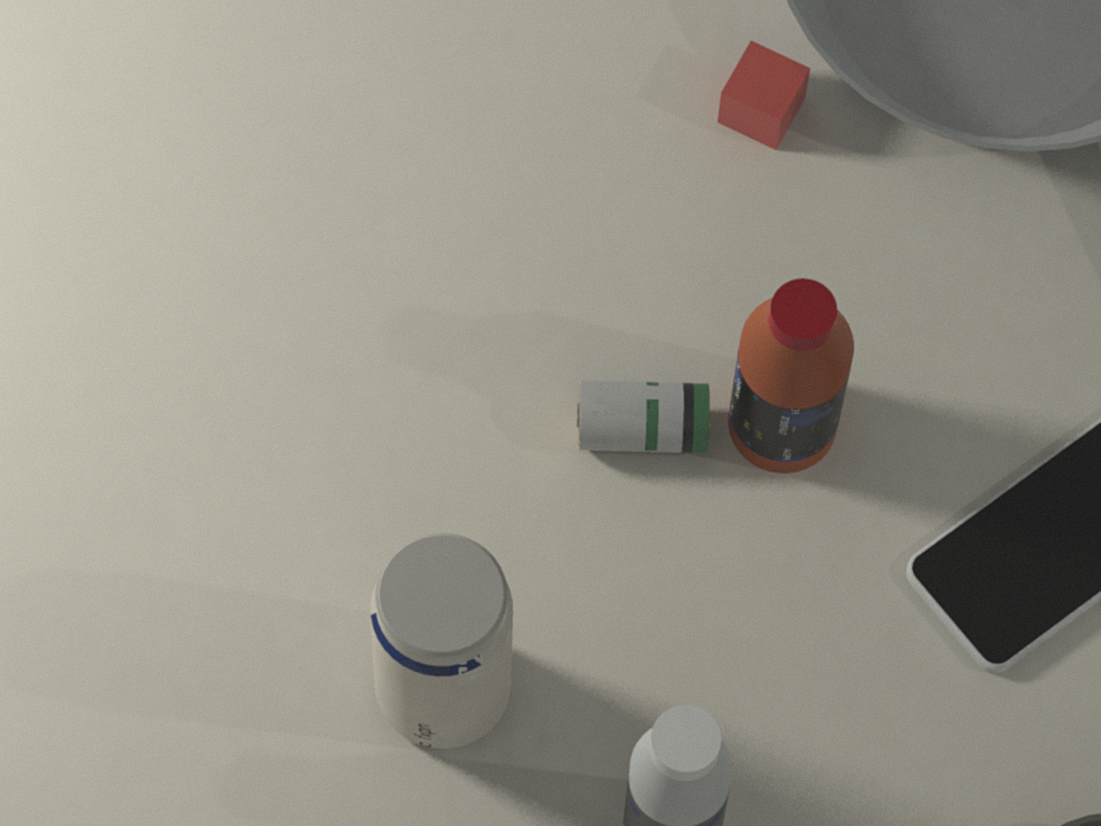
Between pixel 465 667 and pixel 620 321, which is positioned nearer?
pixel 465 667

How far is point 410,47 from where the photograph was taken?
80.13 inches

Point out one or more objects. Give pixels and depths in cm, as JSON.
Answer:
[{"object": "bottle", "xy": [791, 378], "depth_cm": 185.9}, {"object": "block", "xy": [763, 94], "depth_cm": 199.3}]

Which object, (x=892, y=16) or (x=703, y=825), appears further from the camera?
(x=892, y=16)

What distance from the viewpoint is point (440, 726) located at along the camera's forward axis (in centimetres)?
186.0

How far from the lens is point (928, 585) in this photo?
192.3cm

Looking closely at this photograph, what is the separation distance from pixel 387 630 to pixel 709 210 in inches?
12.91

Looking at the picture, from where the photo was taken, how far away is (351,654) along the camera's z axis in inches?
75.33

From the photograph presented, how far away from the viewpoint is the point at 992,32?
2.040m

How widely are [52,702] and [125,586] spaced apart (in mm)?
65

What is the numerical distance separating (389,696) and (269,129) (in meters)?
0.318

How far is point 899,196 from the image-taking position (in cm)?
200.9

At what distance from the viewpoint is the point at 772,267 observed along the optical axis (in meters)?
1.993

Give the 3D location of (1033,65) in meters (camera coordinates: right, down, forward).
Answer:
(0.239, -0.172, 2.033)

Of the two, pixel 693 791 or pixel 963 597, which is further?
pixel 963 597

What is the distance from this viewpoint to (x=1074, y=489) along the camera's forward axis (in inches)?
76.50

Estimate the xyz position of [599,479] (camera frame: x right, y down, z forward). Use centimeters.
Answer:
(2.3, 3.2, 194.9)

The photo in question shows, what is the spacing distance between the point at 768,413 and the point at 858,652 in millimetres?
123
